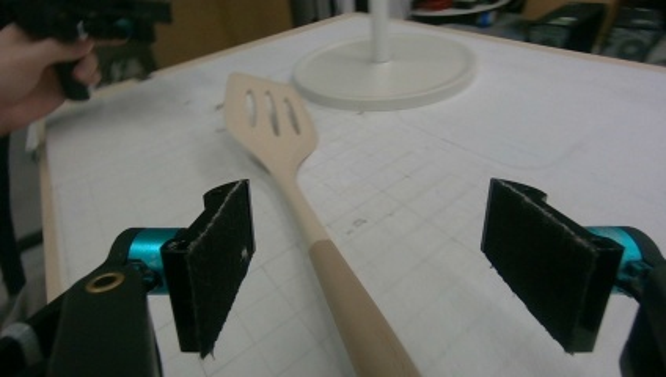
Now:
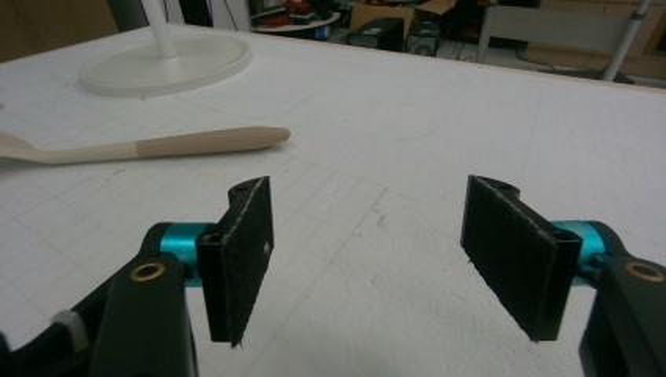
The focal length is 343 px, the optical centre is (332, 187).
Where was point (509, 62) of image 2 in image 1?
out of view
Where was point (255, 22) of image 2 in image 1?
[414, 6]
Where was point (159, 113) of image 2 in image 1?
[385, 138]
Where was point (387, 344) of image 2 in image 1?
out of view
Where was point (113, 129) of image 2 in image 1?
[338, 153]
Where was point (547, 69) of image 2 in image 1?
out of view
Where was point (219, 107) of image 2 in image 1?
[457, 139]
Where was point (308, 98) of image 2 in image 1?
[583, 142]
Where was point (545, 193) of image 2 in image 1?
out of view
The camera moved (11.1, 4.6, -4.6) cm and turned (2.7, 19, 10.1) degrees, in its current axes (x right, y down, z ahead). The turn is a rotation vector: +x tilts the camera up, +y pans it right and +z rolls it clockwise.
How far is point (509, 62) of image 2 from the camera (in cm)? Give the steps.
Same point in image 1: out of view, so can't triangulate
Estimated depth ~ 213.9 cm
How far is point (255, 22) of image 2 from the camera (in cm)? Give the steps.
Same point in image 1: (414, 6)
Lens distortion: small
With the camera's turn undone = (414, 6) rotated by (-2.7, -19, -10.1) degrees = (268, 26)
Parallax in x = 268 - 255 = 13 px
Pixels from centre = 268 - 332 = -64 px
Depth = (focal length * move right - pixels from centre * move ahead) / parallax = (343 * 11.1 - (-64) * (-4.6)) / 13 = (3807.3 - 294.4) / 13 = 3512.9 / 13 = 270.2 cm
